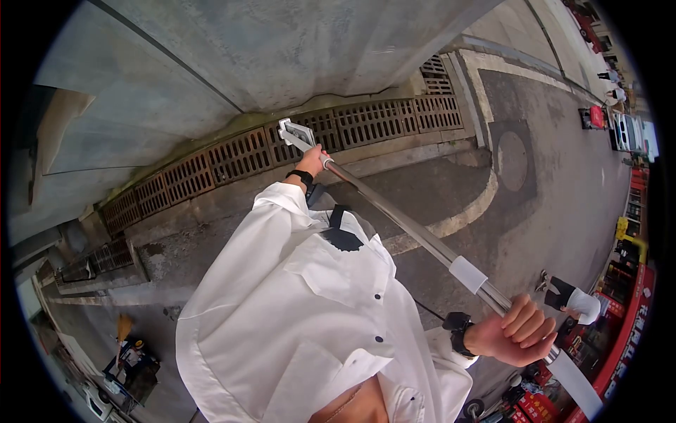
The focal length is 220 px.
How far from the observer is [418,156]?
64.14 inches

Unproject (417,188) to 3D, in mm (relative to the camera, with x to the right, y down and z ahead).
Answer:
(679, -188, 1693)

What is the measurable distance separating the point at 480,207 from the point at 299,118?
1835 millimetres

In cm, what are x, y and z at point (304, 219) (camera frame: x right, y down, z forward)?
(-6.1, 1.7, 42.8)

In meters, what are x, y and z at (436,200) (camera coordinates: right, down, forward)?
(0.870, -0.094, 1.718)

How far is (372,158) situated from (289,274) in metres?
1.45

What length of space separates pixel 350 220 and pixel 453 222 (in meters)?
1.54

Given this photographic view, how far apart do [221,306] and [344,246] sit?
30.6cm

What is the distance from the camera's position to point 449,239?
179.3cm

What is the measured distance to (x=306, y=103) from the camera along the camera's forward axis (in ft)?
4.58

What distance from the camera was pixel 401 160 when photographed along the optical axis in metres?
1.61

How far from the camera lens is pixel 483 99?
163.2 cm

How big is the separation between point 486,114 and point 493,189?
0.79 meters

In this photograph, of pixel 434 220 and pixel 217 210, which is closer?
pixel 217 210

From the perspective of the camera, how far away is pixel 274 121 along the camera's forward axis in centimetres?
140.3

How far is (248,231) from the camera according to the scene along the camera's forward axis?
0.31m

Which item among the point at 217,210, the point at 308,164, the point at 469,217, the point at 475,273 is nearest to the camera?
the point at 475,273

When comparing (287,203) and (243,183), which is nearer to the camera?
(287,203)

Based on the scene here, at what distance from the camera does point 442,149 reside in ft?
5.40

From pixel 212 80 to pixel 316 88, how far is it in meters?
0.72

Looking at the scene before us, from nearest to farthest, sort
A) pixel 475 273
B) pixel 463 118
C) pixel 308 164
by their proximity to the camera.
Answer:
1. pixel 475 273
2. pixel 308 164
3. pixel 463 118

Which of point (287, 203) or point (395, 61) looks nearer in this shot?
point (287, 203)

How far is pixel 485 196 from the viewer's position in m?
1.78
